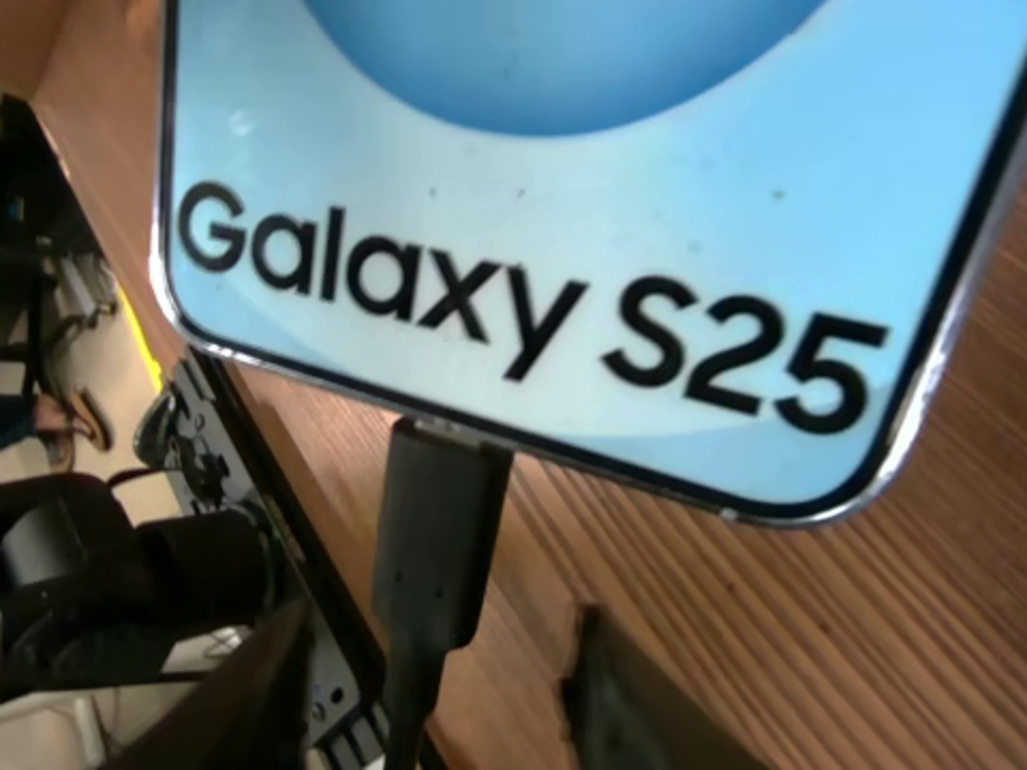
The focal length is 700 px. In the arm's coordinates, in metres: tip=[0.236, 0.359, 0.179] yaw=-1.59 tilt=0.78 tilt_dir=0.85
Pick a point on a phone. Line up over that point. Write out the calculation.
Phone: at (593, 225)
Spot straight below the gripper: (762, 503)
Error right in the image ≈ 0.035 m (as if seen from straight overhead; perspective puts the point's pixel left of the landing spot)
Error up in the image ≈ 0.045 m
Image right, in the arm's axes = (cos(yaw), sin(yaw)) = (cos(-1.59), sin(-1.59)) = (-0.019, -1.000)
Image up, in the arm's axes = (-sin(yaw), cos(yaw)) = (1.000, -0.019)
Move = error right × image right + error up × image up = 0.035 × (-0.019, -1.000) + 0.045 × (1.000, -0.019) = (0.044, -0.036) m
Target = tip + move = (0.236, 0.359) + (0.044, -0.036) = (0.280, 0.323) m
Length of the move = √(0.044² + (-0.036)²) = 0.057 m
Already lined up (within 0.02 m)? 0.057 ≥ 0.02, so no
